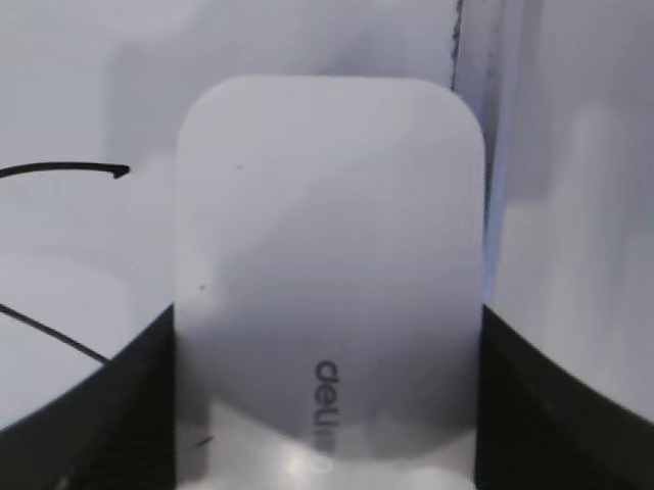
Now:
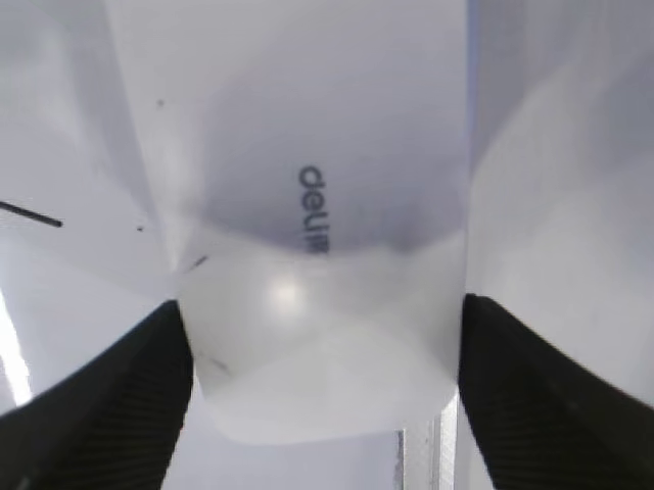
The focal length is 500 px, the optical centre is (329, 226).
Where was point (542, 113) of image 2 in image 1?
[542, 321]
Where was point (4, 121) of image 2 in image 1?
[97, 267]
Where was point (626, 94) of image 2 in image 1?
[615, 315]
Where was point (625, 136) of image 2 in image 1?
[615, 350]
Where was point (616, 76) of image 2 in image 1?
[606, 298]
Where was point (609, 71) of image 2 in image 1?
[599, 294]
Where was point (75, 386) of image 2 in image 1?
on the gripper
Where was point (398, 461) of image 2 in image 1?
out of view
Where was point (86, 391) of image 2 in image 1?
on the gripper
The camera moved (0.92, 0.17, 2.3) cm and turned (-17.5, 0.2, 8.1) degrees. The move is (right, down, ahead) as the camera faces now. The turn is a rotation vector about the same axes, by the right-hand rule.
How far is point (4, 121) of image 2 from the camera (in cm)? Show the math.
In image 1: (97, 267)
Lens distortion: small
Corrected for the turn = (97, 267) rotated by (17.5, -0.2, -8.1) degrees = (89, 146)
Parallax in x = 89 - 4 = 85 px
Pixels from centre = 89 - 329 = -240 px
Depth = (focal length * move right - pixels from centre * move ahead) / parallax = (500 * 0.92 - (-240) * 2.3) / 85 = (460 - (-552)) / 85 = 1012 / 85 = 11.9 cm
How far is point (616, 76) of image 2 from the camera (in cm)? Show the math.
In image 1: (606, 298)
Lens distortion: small
Corrected for the turn = (606, 298) rotated by (17.5, -0.2, -8.1) degrees = (604, 104)
Parallax in y = 104 - 76 = 28 px
Pixels from centre = 104 - 226 = -122 px
Depth = (focal length * move down - pixels from centre * move ahead) / parallax = (500 * 0.17 - (-122) * 2.3) / 28 = (85 - (-280.6)) / 28 = 365.6 / 28 = 13.1 cm
